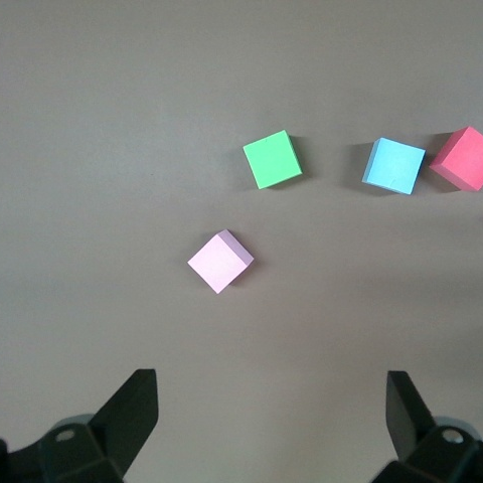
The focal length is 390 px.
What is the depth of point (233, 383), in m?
0.632
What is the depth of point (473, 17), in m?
0.530
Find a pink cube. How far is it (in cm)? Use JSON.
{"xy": [468, 158], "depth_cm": 50.2}
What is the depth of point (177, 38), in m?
0.553
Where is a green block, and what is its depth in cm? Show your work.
Location: (271, 156)
Endpoints: (264, 138), (281, 181)
Size in the image = sqrt((281 - 264)^2 + (181 - 138)^2) = 46 px
True size: about 6.0 cm
Distance from the camera = focal length * true size / size in the image = 390 * 6.0 / 46 = 50.9 cm
